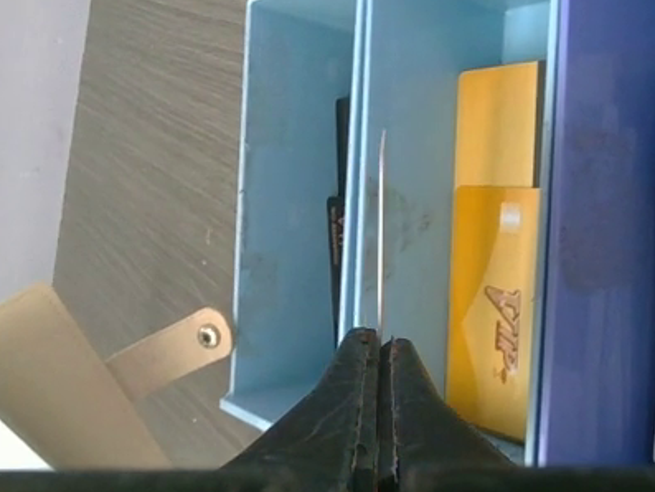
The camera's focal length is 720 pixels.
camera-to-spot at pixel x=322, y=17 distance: 0.295 m
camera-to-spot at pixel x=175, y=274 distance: 0.486 m
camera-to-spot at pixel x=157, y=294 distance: 0.505 m
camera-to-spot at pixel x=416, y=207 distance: 0.249 m
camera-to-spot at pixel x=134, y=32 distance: 0.536 m
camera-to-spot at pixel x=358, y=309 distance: 0.237 m
